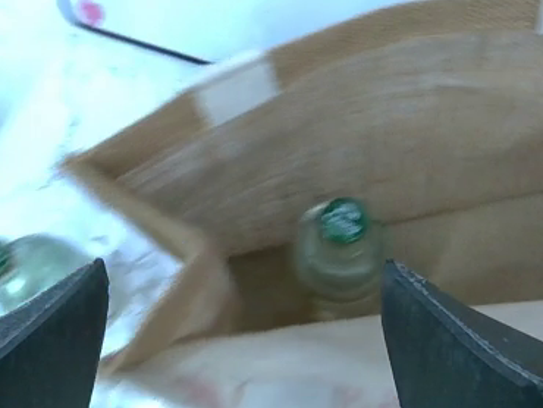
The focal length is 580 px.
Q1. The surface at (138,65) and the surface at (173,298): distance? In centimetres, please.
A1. approx 38.1 cm

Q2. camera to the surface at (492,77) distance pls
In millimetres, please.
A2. That's 313 mm.

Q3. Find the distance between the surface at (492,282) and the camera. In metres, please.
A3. It's roughly 0.462 m from the lens.

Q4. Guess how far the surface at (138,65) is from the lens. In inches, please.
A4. Somewhere near 22.1 in.

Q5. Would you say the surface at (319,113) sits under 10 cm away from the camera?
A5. no

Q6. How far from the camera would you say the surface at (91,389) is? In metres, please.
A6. Estimated at 0.133 m.

